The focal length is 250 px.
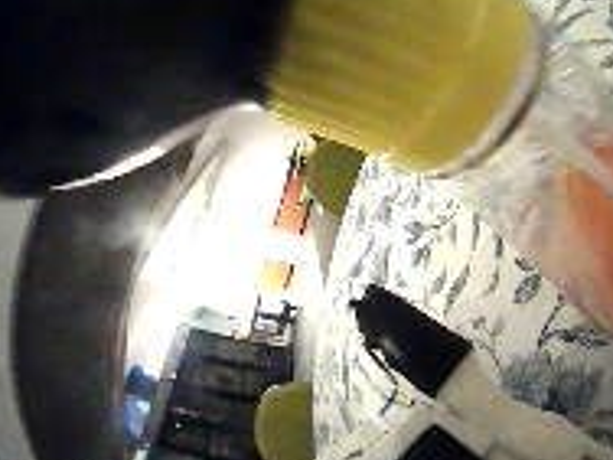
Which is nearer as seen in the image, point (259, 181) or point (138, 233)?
point (138, 233)

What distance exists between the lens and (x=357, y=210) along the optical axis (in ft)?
1.941

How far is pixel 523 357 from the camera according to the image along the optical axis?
127 mm

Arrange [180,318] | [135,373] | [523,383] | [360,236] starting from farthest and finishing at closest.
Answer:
[180,318] > [135,373] > [360,236] > [523,383]

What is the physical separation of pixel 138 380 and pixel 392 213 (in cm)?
457.4

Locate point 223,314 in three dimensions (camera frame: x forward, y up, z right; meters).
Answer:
(4.324, -1.548, -1.529)

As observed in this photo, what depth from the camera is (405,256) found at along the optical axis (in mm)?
331

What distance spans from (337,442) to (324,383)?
0.146m

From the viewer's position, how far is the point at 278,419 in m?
0.884

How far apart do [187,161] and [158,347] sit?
296.7cm

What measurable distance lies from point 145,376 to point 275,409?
368.6cm

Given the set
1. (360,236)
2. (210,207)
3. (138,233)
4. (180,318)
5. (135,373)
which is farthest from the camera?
(210,207)

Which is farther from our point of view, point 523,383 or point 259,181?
point 259,181

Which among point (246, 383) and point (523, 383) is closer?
point (523, 383)

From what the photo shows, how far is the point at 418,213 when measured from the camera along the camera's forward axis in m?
0.324

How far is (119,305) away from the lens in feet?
7.843

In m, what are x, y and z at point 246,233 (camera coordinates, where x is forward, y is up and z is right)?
(4.857, -0.070, -1.195)

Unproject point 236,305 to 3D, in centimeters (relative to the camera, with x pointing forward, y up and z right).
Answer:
(447.6, -139.9, -131.6)

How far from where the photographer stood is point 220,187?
16.082ft

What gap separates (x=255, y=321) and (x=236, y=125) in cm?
414.5

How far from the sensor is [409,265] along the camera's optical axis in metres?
0.316

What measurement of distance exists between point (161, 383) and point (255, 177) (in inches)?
160.15

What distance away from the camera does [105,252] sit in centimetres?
202.0
